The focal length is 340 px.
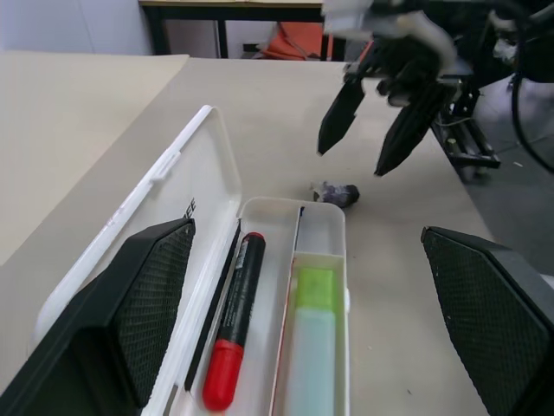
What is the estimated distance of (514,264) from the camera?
7.0 cm

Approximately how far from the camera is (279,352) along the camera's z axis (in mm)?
194

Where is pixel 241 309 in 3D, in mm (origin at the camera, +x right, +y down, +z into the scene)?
(-22, 62, 211)

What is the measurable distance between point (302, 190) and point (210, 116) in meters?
0.120

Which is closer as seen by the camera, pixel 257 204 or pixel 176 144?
pixel 176 144

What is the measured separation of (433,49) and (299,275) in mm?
177

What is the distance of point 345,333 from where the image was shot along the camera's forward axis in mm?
204

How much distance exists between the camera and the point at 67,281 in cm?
11.0

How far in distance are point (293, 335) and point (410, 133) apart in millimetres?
170

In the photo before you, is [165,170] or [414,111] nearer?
[165,170]

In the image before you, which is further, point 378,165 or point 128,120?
point 128,120

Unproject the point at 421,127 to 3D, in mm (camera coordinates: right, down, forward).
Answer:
(109, -61, 255)

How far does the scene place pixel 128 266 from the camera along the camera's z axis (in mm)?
68

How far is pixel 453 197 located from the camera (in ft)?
1.033

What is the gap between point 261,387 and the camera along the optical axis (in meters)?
0.184

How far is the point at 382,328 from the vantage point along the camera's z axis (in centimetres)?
21.4

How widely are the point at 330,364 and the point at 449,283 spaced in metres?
0.127

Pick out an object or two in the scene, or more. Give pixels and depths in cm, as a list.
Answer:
- pencil case (208,165): 23.4 cm
- red marker (232,334): 19.7 cm
